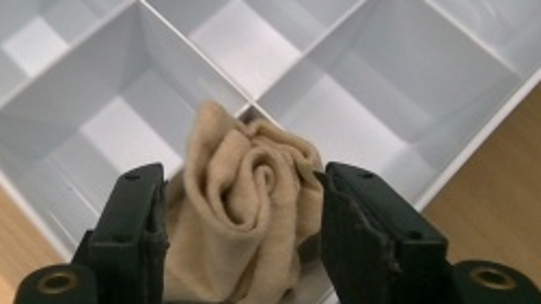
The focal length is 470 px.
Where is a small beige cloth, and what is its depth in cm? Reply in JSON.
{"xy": [244, 195], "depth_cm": 13.8}
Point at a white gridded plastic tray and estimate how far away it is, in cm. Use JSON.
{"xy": [272, 11], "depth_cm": 24.0}
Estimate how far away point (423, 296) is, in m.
0.07
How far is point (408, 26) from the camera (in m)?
0.20
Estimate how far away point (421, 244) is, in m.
0.07
